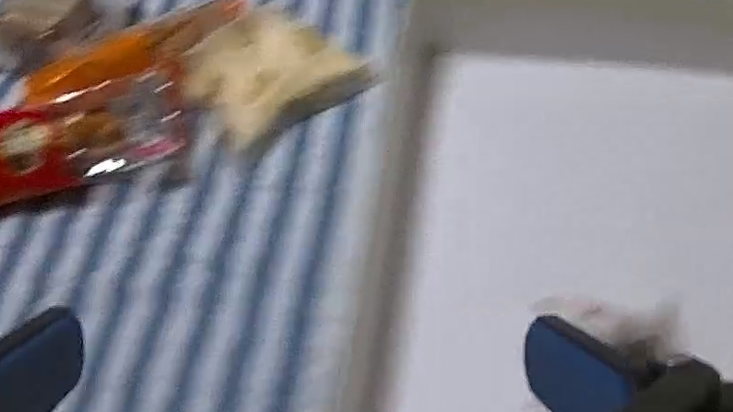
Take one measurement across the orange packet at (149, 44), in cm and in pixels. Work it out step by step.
Real span ≈ 13.2 cm
Endpoints: (25, 86), (242, 14)
Span in pixels = sqrt((242 - 25)^2 + (86 - 14)^2) = 229 px
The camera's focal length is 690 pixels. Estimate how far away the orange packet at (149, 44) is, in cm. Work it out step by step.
Distance from the camera = focal length * real span / span in pixels = 690 * 13.2 / 229 = 39.8 cm
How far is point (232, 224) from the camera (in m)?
0.33
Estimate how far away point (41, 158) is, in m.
0.34
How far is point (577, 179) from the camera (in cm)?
30.8
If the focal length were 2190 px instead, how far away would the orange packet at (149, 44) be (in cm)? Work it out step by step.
Distance from the camera = focal length * real span / span in pixels = 2190 * 13.2 / 229 = 126.2 cm
